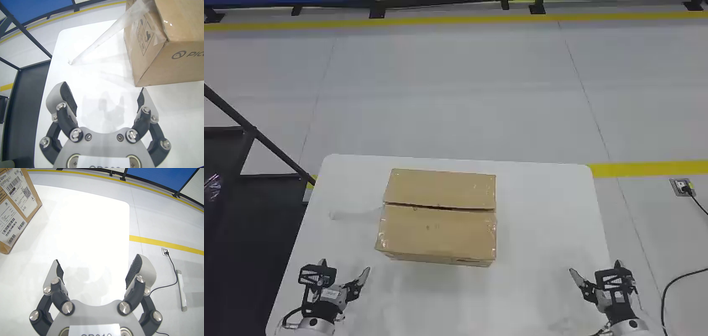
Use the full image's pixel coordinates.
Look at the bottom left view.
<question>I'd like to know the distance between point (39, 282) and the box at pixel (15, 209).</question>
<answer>About 225mm.</answer>
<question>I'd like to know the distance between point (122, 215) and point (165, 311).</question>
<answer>About 992mm.</answer>
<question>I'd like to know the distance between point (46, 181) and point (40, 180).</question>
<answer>About 123mm.</answer>
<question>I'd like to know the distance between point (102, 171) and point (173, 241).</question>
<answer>About 2042mm.</answer>
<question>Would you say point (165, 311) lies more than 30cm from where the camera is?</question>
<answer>Yes.</answer>
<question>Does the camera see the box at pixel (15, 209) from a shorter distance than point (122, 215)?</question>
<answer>Yes.</answer>
